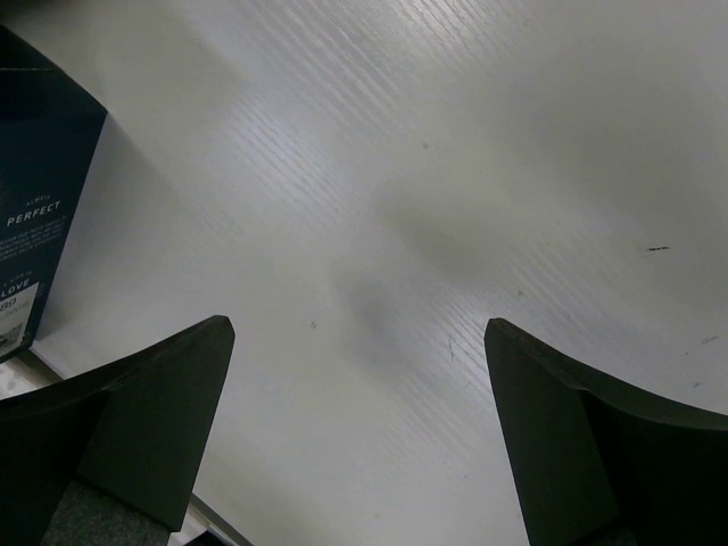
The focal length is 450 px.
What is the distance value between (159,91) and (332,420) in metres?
0.194

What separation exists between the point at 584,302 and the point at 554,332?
0.064ft

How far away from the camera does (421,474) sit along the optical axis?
0.259 metres

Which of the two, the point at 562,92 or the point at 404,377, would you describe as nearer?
the point at 562,92

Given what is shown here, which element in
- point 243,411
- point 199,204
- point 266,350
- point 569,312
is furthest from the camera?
point 243,411

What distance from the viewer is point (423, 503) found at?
269 millimetres

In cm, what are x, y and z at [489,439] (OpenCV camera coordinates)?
(6.1, 9.0, 23.5)

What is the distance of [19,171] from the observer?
7.65 inches

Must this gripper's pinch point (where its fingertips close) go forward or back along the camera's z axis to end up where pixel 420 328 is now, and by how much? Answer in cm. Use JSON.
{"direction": "forward", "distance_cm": 6.9}

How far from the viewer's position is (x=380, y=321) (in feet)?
0.733

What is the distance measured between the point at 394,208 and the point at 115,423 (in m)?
0.139

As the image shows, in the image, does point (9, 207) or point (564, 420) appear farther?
point (9, 207)

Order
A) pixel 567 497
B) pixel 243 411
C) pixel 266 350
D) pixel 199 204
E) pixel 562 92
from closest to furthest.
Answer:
1. pixel 567 497
2. pixel 562 92
3. pixel 199 204
4. pixel 266 350
5. pixel 243 411

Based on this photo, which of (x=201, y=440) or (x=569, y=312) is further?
(x=569, y=312)

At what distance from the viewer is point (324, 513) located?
0.980 ft

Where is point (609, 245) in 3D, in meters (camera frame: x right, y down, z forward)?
(0.094, -0.010, 0.178)

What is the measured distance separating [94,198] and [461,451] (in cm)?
24.3

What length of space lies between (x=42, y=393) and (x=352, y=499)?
0.242 metres

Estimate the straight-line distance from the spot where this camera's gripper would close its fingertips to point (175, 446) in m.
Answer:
0.064

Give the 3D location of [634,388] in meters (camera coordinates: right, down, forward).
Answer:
(0.050, 0.023, 0.086)

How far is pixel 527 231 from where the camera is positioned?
185 mm

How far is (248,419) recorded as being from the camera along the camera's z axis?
11.08 inches

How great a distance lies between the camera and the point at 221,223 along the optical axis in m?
0.225

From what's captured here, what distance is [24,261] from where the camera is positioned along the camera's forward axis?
0.784 ft

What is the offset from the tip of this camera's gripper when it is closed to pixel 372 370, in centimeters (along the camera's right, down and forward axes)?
(0.5, 3.4, 8.8)

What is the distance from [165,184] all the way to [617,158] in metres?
0.205

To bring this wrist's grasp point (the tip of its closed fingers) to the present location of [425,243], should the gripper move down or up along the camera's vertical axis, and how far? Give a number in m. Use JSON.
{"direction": "up", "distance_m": 0.031}
